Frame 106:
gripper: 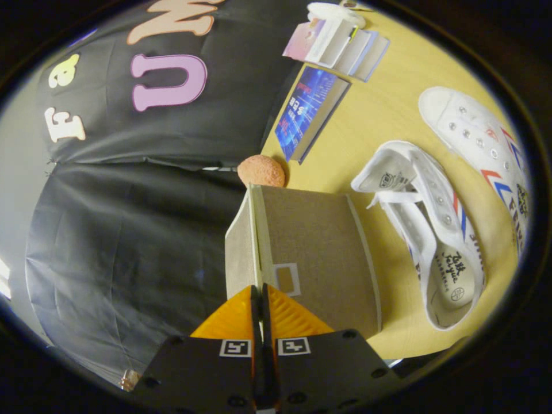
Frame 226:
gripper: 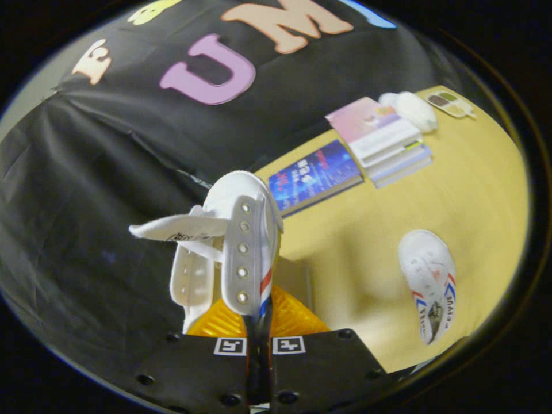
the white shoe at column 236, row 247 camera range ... 11 cm
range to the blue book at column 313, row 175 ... 48 cm
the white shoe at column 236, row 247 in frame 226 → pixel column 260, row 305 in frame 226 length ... 4 cm
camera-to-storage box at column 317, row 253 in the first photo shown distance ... 20 cm
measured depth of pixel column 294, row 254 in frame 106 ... 18 cm
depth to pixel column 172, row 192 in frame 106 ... 74 cm
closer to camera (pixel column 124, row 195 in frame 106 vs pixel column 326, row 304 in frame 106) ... Pixel column 326, row 304 in frame 106
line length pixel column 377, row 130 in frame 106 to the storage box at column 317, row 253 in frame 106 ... 22 cm
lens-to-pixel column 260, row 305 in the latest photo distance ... 10 cm
